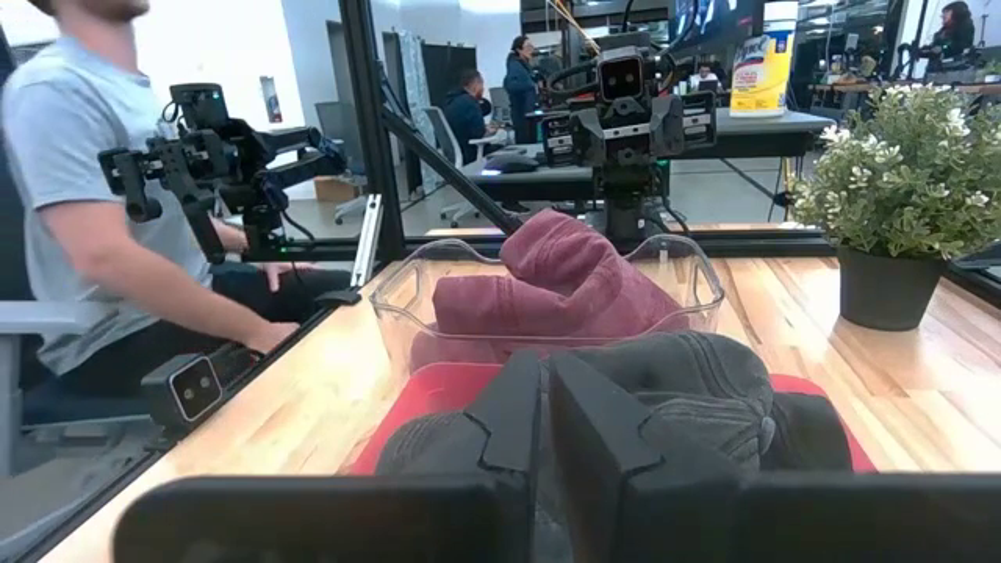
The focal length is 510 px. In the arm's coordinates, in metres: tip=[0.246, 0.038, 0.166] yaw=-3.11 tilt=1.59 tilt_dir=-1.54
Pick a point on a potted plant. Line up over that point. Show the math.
Potted plant: at (898, 196)
Spot straight below the gripper: below the image
Offset right in the image: about 0.311 m
Offset up in the image: about 0.311 m
Image right, in the arm's axes = (cos(yaw), sin(yaw)) = (cos(-3.11), sin(-3.11)) = (-1.000, -0.032)
Image up, in the arm's axes = (-sin(yaw), cos(yaw)) = (0.032, -1.000)
Move = offset right * image right + offset up * image up = 0.311 * (-1.000, -0.032) + 0.311 * (0.032, -1.000) = (-0.301, -0.321) m
New position = tip + move = (0.246, 0.038) + (-0.301, -0.321) = (-0.055, -0.283) m
Distance to move = sqrt((-0.301)^2 + (-0.321)^2) = 0.440 m
Lined up before moving (within 0.02 m)? 0.440 >= 0.02, so no
